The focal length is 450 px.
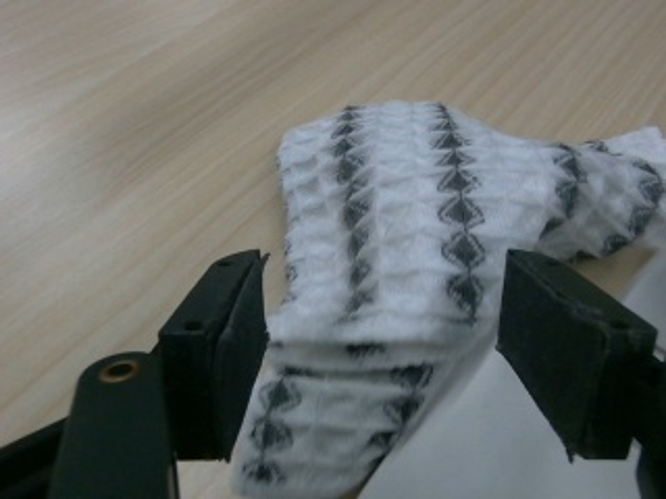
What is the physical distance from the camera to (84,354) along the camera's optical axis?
159mm

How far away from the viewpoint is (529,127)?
0.683 feet

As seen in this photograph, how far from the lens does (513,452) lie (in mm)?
125

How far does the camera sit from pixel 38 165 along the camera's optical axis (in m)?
0.204

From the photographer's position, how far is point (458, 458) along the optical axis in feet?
0.406

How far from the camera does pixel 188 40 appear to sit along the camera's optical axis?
24.9cm

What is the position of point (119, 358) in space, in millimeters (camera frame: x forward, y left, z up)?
(73, 34, -17)

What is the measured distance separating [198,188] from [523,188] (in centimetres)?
13.1

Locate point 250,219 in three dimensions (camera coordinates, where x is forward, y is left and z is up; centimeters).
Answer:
(18.6, 3.3, 1.2)

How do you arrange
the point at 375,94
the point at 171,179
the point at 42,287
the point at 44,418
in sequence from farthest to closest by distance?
the point at 375,94 → the point at 171,179 → the point at 42,287 → the point at 44,418

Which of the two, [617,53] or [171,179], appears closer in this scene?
[171,179]

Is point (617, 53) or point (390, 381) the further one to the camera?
point (617, 53)

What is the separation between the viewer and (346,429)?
0.403 feet

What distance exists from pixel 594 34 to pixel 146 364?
28.0 cm

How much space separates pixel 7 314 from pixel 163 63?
0.473 feet

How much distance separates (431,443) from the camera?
12.6cm

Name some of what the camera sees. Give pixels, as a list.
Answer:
- patterned cloth (448, 240)

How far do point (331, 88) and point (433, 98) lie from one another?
0.051 metres
